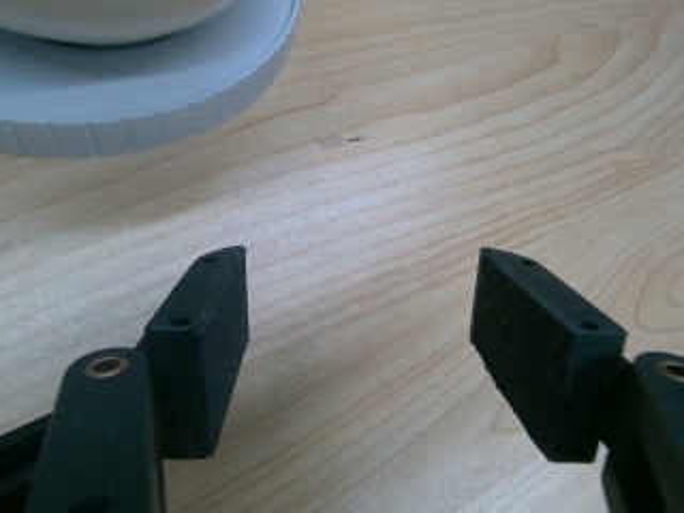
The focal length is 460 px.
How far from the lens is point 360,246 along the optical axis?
0.502 feet

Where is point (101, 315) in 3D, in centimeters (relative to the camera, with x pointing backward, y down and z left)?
(-12.0, 1.6, 6.5)

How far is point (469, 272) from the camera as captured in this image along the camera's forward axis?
0.162 metres

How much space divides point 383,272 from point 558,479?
0.080 m

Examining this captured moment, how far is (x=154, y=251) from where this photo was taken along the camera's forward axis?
13.2cm

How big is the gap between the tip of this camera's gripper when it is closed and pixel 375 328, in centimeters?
3.4

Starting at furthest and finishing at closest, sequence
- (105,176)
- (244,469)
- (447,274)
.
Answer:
(447,274) > (105,176) > (244,469)

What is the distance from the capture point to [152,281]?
0.420 feet

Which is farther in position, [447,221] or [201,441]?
[447,221]

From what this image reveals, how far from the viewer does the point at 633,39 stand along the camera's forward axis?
26.0 cm

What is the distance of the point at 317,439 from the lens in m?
0.124

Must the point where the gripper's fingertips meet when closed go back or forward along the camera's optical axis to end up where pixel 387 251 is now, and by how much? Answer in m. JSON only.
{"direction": "forward", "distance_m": 0.043}

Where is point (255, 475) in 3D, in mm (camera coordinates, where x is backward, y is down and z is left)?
(-116, 55, 22)

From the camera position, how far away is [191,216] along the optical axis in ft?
0.458

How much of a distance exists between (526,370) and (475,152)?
12.2cm

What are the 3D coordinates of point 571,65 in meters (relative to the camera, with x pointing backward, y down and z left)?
(-0.233, -0.094, -0.112)

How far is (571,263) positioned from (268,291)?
115mm

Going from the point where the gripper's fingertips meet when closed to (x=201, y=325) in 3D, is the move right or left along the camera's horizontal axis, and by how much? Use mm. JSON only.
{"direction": "left", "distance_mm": 26}

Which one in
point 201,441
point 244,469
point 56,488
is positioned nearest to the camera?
point 56,488

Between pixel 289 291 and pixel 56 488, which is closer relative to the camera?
pixel 56 488

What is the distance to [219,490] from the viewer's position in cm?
11.2

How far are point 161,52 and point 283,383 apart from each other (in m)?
0.112

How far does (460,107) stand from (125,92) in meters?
0.130

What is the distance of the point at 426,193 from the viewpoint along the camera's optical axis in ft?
0.561

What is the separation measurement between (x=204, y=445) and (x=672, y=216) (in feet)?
0.709

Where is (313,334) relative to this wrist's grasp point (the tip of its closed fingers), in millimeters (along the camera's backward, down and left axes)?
(-23, 16, 12)

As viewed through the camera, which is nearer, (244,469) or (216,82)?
(244,469)
